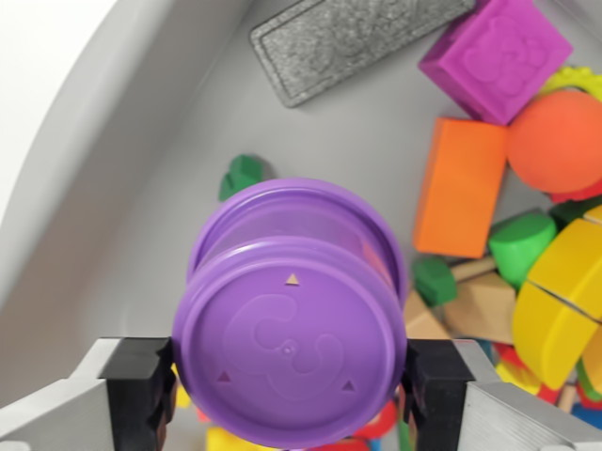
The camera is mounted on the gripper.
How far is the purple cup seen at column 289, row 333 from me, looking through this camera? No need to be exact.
Its depth is about 0.11 m.
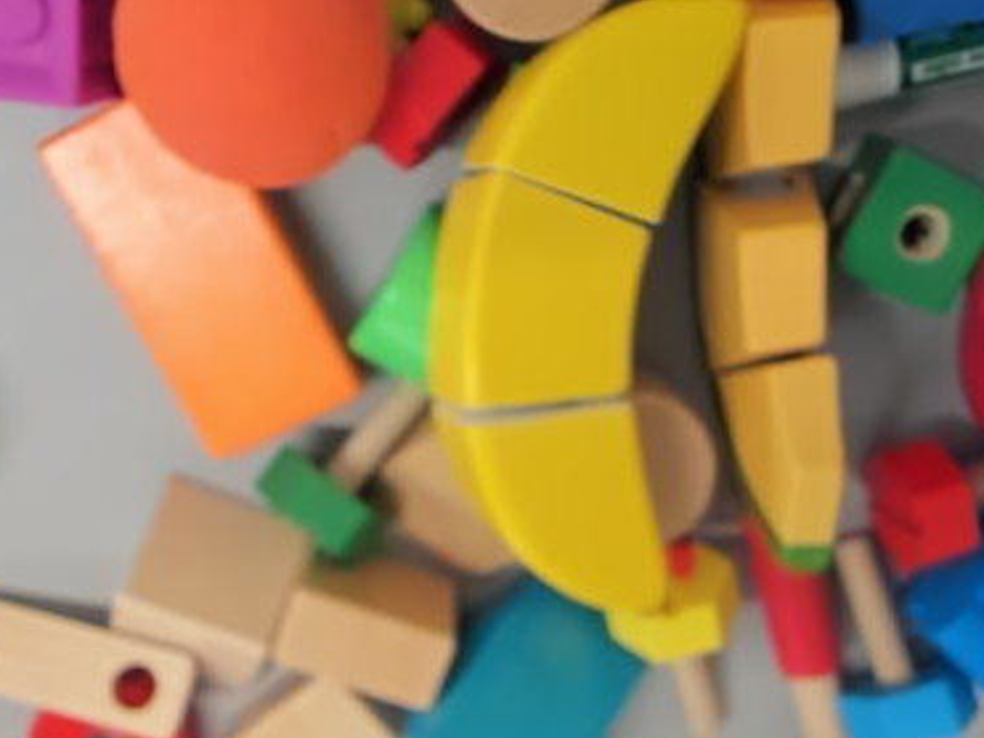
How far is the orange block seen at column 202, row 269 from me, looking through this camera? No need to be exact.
Its depth is about 0.34 m.
